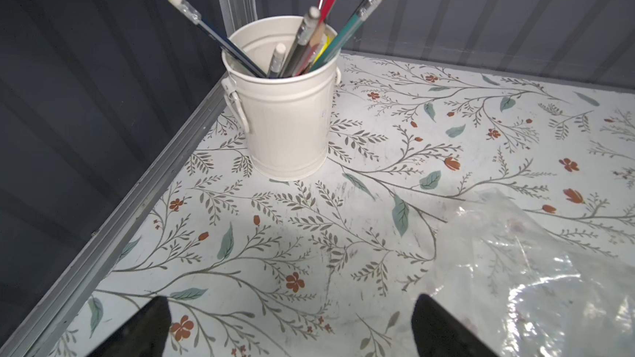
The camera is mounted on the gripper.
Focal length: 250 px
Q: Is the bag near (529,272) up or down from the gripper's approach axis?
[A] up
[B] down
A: B
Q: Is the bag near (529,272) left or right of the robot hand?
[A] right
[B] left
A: A
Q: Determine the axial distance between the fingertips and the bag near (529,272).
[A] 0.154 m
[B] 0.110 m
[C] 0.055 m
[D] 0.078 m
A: D
